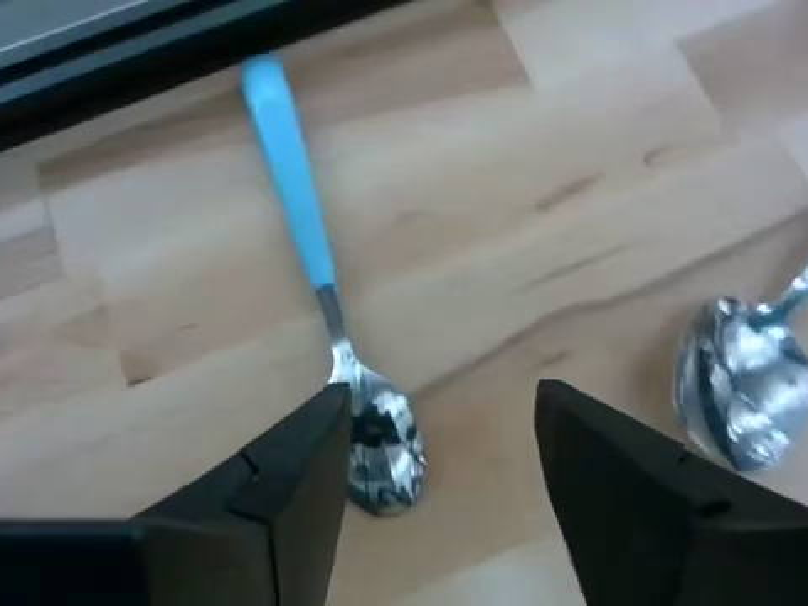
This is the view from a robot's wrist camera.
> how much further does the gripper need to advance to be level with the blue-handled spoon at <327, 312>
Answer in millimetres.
64 millimetres.
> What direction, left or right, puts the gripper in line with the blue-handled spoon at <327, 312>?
Left.
